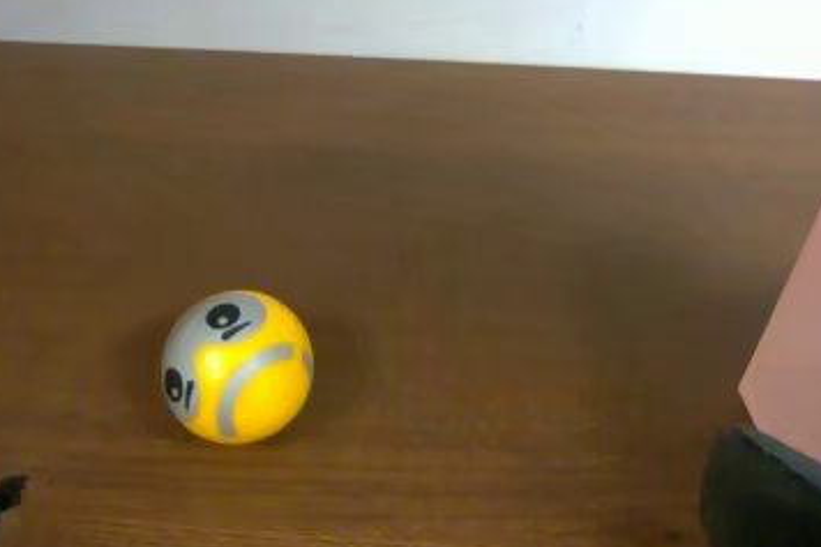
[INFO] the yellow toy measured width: 2 inches.
